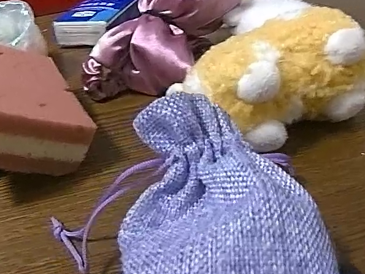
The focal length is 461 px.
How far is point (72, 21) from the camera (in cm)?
35.1
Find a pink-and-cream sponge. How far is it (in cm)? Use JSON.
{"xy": [16, 109], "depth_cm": 19.8}
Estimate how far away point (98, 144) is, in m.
0.254
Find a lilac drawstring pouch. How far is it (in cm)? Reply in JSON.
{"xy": [225, 262], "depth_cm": 12.5}
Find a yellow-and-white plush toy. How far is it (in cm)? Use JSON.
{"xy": [292, 72], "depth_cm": 21.9}
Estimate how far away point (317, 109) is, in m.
0.235
